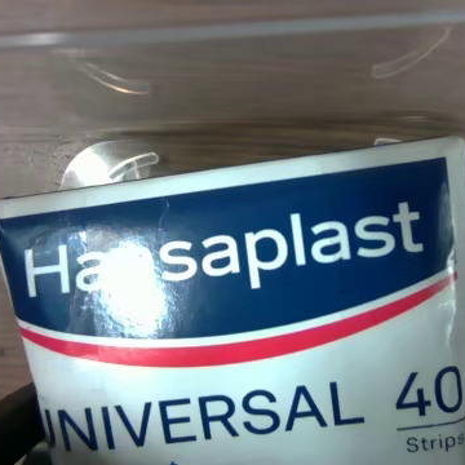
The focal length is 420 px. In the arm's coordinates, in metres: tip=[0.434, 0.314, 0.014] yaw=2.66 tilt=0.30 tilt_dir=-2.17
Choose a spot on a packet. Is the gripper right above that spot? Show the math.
Packet: pixel (243, 296)
Going straight down, the gripper lands at: (288, 384)
Offset right in the image ≈ -0.007 m
Offset up in the image ≈ 0.029 m
Image right, in the arm's axes = (cos(yaw), sin(yaw)) = (cos(2.66), sin(2.66)) = (-0.886, 0.463)
Image up, in the arm's axes = (-sin(yaw), cos(yaw)) = (-0.463, -0.886)
Move = offset right × image right + offset up × image up = -0.007 × (-0.886, 0.463) + 0.029 × (-0.463, -0.886) = (-0.007, -0.029) m
New position = tip + move = (0.434, 0.314) + (-0.007, -0.029) = (0.427, 0.285) m
Distance to move = √((-0.007)² + (-0.029)²) = 0.030 m
Lined up (within 0.02 m)? 0.030 ≥ 0.02, so no
